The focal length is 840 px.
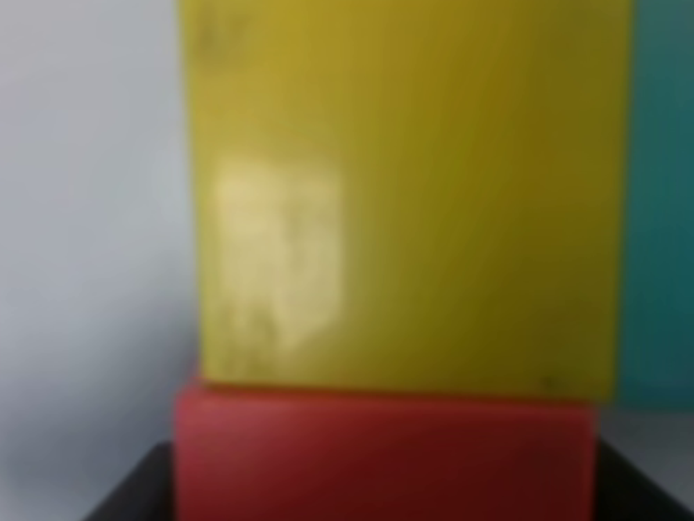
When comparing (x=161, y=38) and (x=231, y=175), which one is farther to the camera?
(x=161, y=38)

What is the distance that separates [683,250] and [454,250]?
0.116 feet

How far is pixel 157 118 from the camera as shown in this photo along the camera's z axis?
0.403 ft

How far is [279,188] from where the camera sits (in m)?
0.090

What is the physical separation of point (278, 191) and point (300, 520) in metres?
0.037

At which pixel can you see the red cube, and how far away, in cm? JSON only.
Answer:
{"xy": [383, 495], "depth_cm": 9.4}

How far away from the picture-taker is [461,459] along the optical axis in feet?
0.303

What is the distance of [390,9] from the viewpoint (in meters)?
0.087

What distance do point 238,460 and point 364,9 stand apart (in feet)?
0.165

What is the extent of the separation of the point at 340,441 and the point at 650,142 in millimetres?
52

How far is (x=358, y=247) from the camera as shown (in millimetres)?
90

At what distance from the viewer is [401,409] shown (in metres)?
0.092

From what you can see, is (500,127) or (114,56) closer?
(500,127)

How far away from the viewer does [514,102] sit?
88 millimetres

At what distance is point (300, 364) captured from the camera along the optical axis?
93mm

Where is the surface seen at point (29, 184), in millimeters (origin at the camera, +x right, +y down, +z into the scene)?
(-47, -11, 127)

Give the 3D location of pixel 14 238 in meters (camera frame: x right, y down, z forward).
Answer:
(-0.050, -0.003, 0.129)
